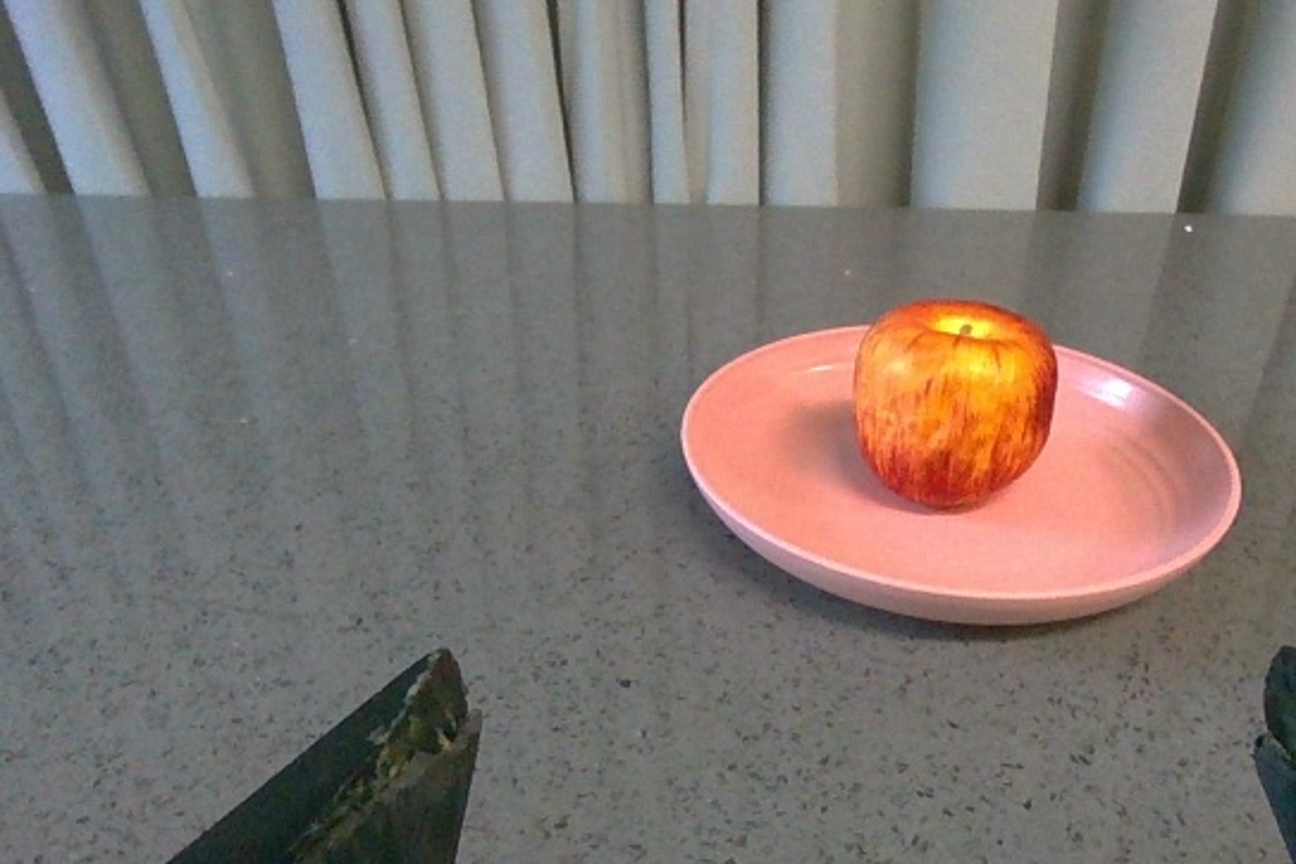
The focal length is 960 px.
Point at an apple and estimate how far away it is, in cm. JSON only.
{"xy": [955, 404], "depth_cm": 30.1}
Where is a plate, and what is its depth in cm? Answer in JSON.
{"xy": [1122, 523], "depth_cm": 33.0}
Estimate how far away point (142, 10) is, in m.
0.654
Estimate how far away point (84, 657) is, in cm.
27.1
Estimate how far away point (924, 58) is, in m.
0.684
